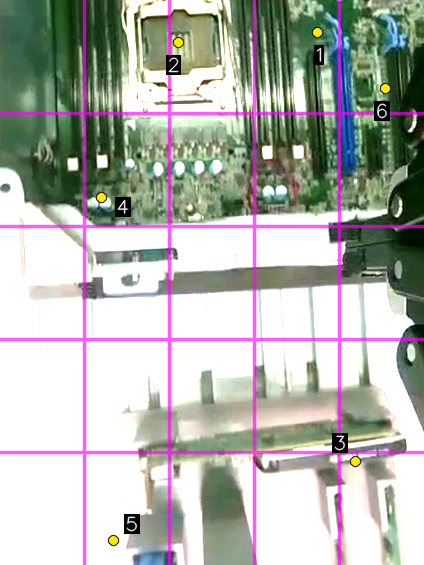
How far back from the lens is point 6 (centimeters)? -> 36.5
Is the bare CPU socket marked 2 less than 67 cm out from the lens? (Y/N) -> Y
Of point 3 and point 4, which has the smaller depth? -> point 3
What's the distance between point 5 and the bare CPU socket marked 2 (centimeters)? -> 36.7
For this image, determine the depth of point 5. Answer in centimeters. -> 37.3
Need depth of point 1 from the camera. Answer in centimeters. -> 36.3
